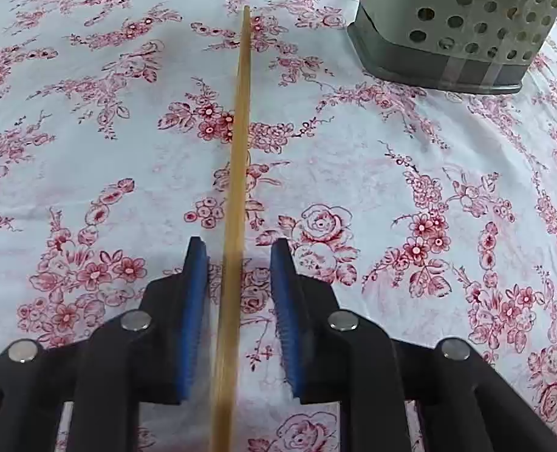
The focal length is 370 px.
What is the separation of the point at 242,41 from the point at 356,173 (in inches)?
4.28

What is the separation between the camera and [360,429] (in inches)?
2.22

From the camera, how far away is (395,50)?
18.2 centimetres

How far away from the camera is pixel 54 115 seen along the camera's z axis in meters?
0.155

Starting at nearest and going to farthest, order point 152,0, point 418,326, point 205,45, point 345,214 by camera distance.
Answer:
point 418,326 → point 345,214 → point 205,45 → point 152,0

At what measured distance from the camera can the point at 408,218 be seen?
150 millimetres

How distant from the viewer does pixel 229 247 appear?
135 millimetres

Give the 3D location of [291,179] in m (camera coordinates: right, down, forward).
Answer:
(0.005, -0.019, 0.153)

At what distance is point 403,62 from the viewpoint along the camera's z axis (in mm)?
187

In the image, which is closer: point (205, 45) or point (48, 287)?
point (48, 287)

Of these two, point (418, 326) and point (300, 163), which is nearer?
point (418, 326)

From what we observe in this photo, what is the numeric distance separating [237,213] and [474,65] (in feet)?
0.539

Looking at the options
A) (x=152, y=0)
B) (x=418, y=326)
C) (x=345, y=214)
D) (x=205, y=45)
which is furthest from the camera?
(x=152, y=0)

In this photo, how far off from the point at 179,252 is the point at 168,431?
0.209 ft

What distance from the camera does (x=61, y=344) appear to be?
0.107 metres

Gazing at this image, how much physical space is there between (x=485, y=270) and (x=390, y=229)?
0.047m

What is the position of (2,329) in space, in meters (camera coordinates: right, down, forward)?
(-0.096, 0.043, 0.104)

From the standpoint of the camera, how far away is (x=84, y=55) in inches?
7.06

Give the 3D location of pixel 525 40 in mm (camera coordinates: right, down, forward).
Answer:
(157, -103, 171)

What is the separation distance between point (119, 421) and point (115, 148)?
0.415 ft

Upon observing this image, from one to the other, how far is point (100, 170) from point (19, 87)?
9.1 centimetres

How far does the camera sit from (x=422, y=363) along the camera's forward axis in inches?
3.05
